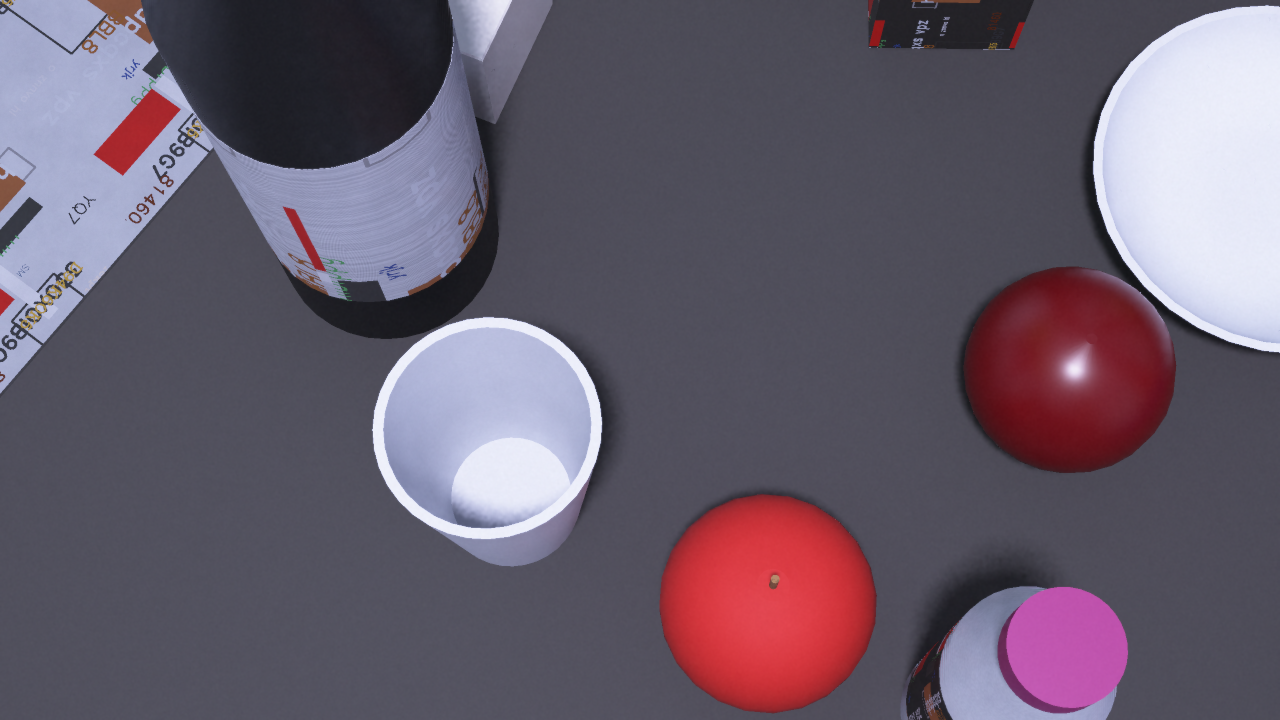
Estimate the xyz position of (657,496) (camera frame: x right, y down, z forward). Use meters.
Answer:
(0.006, 0.046, 0.623)

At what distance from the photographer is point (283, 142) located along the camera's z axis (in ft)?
1.575

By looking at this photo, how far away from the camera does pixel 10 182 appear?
1593mm

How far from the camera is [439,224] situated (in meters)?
0.567

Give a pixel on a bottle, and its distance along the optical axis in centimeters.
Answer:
(1022, 660), 46.0 centimeters

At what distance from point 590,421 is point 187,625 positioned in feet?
0.557

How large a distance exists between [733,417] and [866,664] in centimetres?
9.4

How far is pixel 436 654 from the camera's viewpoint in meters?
0.609

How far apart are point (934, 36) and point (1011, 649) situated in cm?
27.4

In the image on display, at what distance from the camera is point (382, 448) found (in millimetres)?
532

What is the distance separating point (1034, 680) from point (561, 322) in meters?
0.240

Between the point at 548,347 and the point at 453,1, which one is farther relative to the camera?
the point at 453,1

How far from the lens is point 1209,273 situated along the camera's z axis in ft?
2.100

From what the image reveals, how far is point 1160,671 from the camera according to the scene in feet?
1.984

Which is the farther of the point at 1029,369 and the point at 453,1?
the point at 453,1

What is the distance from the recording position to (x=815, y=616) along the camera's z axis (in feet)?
1.808

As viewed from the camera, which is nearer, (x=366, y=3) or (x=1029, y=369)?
(x=366, y=3)

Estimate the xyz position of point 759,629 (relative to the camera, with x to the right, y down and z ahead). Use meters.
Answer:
(0.035, 0.080, 0.549)

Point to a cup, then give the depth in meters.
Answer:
(490, 437), 0.622 meters
